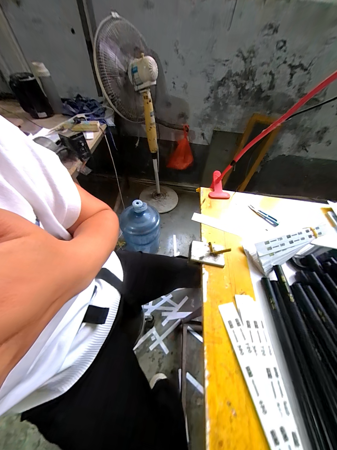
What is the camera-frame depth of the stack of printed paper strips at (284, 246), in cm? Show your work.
Edge pixels: (259, 272), (326, 223)
True span parallel to the image plane: about 21.4 cm
Span in the image = sqrt((326 - 259)^2 + (272 - 223)^2) = 83 px
Focal length: about 140 px
Distance = focal length * true span / span in the image = 140 * 21.4 / 83 = 36.1 cm
